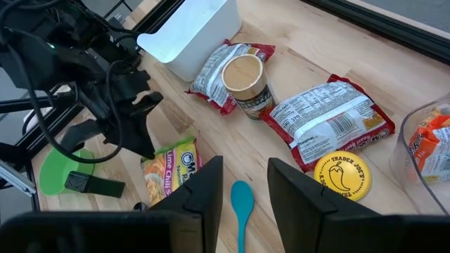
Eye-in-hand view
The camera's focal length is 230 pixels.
Input: Is the orange ramen packet located at 430,139 on the gripper's right or left side?
Output: The orange ramen packet located at 430,139? right.
Input: would 0.06 metres of forward travel leave the gripper short of the orange ramen packet located at 430,139
Return a boolean.
Output: true
Input: Measure the gap from the fingertips to the snack bag located at 330,119. I need it in meters. Roughly is fine.
Output: It's 0.22 metres.
Input: What is the current distance between the fingertips and the teal spoon, in meters? Roughly is fine.
Output: 0.25 metres.
